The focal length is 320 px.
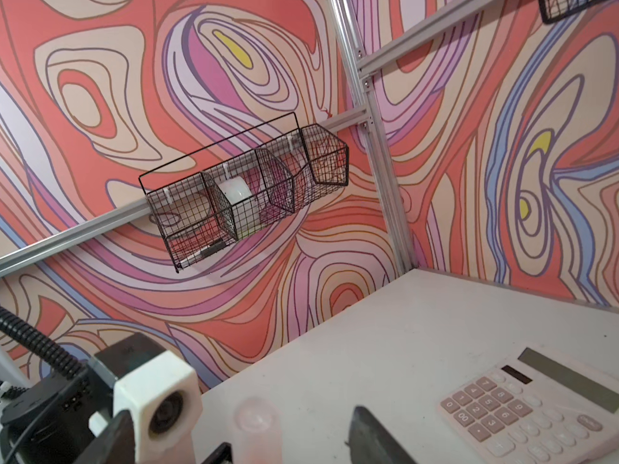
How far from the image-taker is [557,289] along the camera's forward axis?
2.110 ft

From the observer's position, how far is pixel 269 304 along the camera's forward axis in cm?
73.3

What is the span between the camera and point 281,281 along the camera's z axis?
743mm

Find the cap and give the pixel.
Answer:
(256, 432)

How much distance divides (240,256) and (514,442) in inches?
19.81

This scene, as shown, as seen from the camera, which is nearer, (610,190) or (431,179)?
(610,190)

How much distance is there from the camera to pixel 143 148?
57.7cm

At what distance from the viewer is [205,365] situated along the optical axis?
665 millimetres

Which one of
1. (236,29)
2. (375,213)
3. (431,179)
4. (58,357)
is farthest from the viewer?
(375,213)

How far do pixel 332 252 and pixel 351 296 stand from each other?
121 mm

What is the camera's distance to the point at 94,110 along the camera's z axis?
1.742 ft

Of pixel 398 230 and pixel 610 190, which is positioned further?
pixel 398 230

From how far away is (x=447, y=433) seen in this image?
0.418 m

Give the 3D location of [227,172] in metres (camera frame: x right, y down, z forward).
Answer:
(-0.173, -0.114, 0.633)

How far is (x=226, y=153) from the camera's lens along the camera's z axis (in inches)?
25.64

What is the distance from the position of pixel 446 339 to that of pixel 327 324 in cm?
22.9

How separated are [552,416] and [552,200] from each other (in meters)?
0.335

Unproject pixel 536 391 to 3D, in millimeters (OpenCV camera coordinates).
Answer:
(246, 169, 420)
